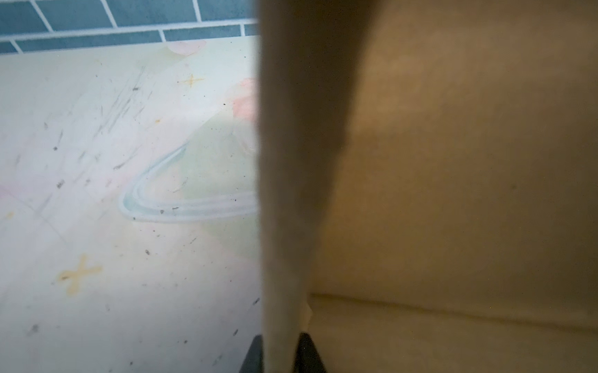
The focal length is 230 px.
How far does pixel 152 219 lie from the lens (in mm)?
152

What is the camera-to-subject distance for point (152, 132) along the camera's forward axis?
0.211m

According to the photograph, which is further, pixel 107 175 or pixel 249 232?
pixel 107 175

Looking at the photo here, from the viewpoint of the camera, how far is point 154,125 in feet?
0.717

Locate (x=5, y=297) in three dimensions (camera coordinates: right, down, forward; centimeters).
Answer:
(-17.0, 5.9, 11.4)

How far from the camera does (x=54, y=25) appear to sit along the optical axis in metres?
0.334

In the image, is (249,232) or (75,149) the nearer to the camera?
(249,232)

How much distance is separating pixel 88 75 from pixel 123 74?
44 millimetres

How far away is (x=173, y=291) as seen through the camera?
122mm

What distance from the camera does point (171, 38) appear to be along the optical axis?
1.230ft

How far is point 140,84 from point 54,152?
11.5cm

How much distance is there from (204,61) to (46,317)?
0.293 m

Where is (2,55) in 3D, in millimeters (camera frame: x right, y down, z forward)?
(-417, -174, 310)

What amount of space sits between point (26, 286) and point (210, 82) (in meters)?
0.232

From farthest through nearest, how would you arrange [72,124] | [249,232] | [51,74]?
1. [51,74]
2. [72,124]
3. [249,232]

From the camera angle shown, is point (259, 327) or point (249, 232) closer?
point (259, 327)

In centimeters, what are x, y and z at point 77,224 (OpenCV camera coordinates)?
(-15.4, 2.4, 14.6)

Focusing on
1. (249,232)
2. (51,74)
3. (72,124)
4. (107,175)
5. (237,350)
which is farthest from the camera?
(51,74)

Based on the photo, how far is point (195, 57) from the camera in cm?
31.1

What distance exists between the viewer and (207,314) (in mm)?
115

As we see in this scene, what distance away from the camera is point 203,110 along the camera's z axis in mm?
236

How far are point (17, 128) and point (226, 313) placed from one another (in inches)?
11.09

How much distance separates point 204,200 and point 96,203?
8.0cm
